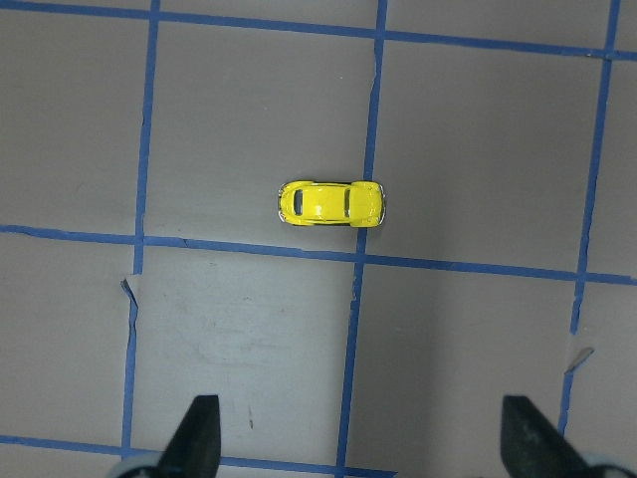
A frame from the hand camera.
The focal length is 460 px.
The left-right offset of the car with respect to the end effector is 25 mm left.
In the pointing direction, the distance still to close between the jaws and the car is 317 mm.
